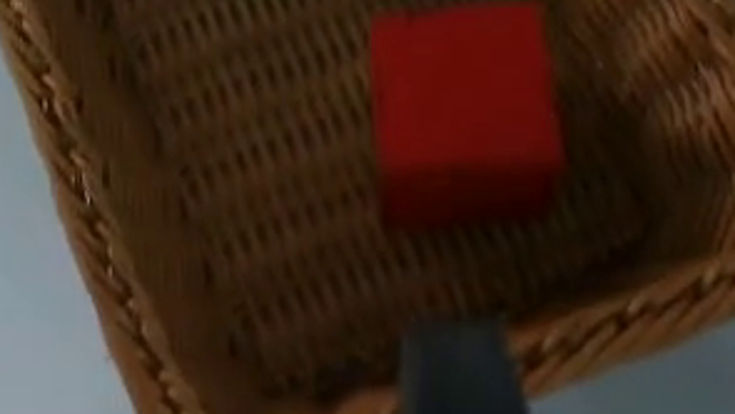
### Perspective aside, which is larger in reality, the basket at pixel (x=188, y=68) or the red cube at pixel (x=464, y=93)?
the basket

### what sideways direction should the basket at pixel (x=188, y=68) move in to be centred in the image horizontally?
right

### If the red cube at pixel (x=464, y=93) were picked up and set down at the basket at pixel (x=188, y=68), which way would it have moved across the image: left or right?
left

